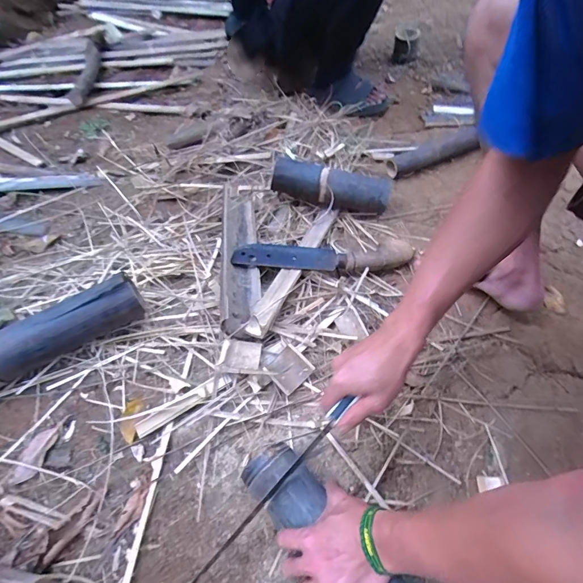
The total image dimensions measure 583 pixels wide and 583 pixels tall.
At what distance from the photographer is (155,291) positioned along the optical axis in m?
0.779

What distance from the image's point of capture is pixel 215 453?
1.901 ft

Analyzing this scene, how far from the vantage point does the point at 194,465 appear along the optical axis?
1.877 ft

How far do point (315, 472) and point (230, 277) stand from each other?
37.6 cm

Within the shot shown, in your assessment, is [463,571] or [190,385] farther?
[190,385]

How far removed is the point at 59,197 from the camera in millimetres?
1044

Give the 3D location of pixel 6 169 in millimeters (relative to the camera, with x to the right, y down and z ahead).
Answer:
(-867, -370, 1150)

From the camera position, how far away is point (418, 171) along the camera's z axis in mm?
991

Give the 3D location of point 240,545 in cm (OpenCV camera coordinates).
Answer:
(-6.9, 34.5, 51.3)

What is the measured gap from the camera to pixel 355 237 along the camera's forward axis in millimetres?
879

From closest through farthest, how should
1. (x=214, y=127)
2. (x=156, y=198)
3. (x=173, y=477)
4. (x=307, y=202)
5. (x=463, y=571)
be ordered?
(x=463, y=571), (x=173, y=477), (x=307, y=202), (x=156, y=198), (x=214, y=127)

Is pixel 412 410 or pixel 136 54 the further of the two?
pixel 136 54

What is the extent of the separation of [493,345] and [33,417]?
805 mm

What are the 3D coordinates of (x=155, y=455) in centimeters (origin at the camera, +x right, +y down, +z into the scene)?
(-20.6, 24.8, 57.1)

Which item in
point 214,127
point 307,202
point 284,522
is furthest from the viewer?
point 214,127

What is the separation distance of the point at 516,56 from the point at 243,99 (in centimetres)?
121.3

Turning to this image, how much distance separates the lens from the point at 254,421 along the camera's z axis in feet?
1.985

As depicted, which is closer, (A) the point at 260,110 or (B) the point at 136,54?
(A) the point at 260,110

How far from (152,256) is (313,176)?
39.6cm

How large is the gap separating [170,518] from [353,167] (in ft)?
2.887

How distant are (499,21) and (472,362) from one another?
499 millimetres

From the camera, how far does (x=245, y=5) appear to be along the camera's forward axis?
1.071 metres

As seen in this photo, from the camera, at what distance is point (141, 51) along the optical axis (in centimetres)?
163.9
